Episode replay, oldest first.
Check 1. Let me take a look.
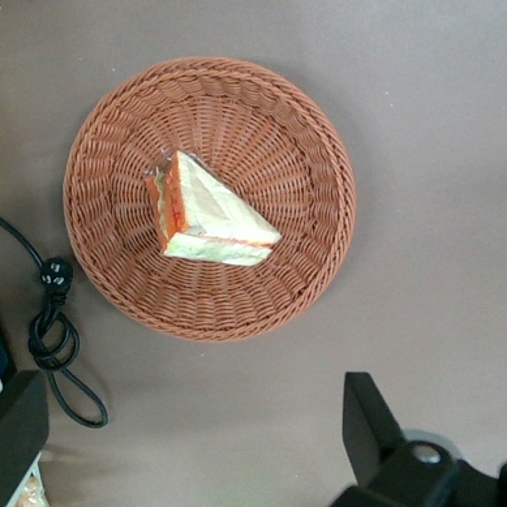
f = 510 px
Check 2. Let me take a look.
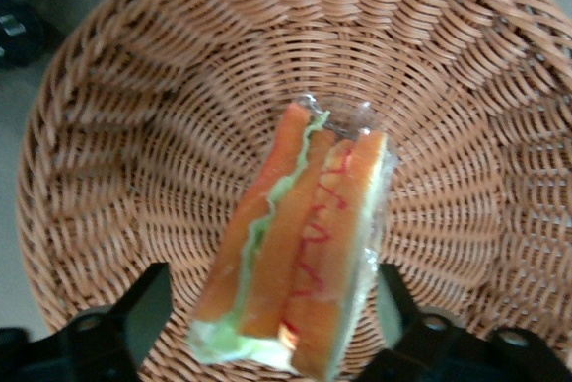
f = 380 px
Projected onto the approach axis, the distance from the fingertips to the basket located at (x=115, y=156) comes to 5.5 centimetres.
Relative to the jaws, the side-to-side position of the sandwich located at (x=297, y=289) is 1.0 centimetres to the right.
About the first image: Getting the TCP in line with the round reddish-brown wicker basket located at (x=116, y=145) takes 11.2 centimetres to the left and 6.6 centimetres up.
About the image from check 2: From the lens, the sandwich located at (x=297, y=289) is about 11.5 centimetres away.
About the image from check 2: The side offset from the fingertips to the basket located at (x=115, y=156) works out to 9.2 centimetres to the left.
